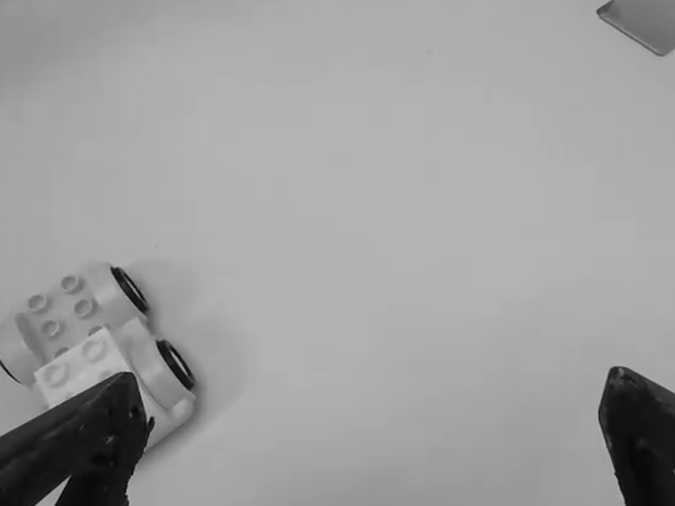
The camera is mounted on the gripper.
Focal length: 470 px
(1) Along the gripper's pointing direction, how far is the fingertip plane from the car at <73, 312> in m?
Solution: For the fingertips to be even with the car at <73, 312>, the arm must advance 0.108 m.
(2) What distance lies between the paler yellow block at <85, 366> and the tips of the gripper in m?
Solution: Right now, the paler yellow block at <85, 366> is 0.155 m from the gripper tips.
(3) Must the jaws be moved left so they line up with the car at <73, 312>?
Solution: Yep.
